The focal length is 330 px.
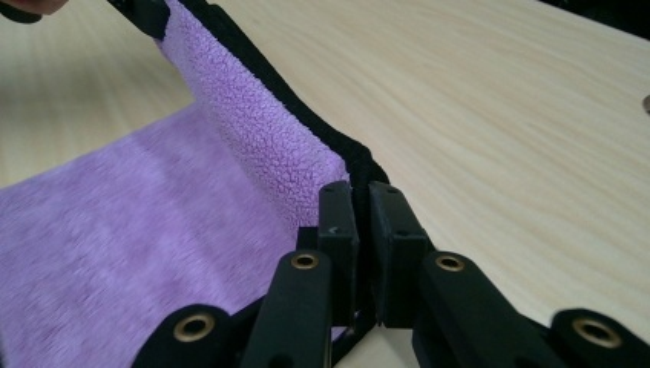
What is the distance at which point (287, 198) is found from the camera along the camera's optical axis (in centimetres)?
12.1

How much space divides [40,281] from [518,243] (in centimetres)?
25.3

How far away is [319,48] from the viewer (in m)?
0.31

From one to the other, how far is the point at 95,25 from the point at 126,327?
1.149 feet

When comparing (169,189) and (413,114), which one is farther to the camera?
(413,114)

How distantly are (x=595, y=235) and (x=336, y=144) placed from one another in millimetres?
169

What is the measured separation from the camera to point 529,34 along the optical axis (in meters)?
0.31

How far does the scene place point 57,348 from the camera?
14.9 centimetres

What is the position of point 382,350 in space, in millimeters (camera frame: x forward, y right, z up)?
(147, 26, -73)

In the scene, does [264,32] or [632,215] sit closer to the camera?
[632,215]

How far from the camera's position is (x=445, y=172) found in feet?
0.70

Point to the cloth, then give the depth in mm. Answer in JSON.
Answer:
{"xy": [115, 230], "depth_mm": 187}

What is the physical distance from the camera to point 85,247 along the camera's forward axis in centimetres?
18.1

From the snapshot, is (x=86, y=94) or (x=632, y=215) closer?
(x=632, y=215)

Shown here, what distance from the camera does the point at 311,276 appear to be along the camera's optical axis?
0.213 ft

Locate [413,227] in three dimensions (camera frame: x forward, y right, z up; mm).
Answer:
(76, 20, -10)

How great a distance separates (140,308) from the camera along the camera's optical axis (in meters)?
0.16

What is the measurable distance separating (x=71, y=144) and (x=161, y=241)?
132mm
